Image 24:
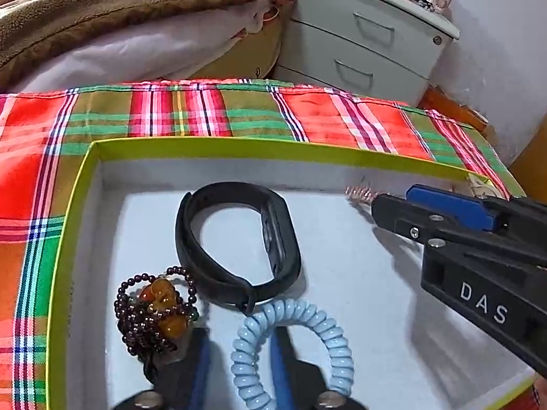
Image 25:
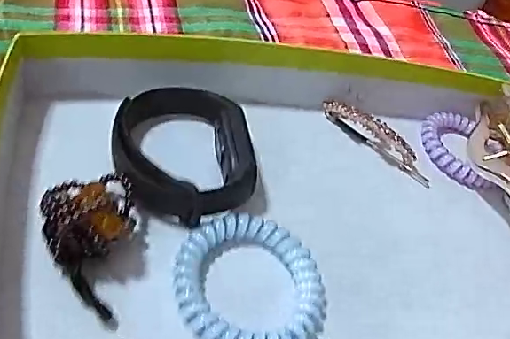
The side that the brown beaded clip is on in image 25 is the right.
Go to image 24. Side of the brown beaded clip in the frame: left.
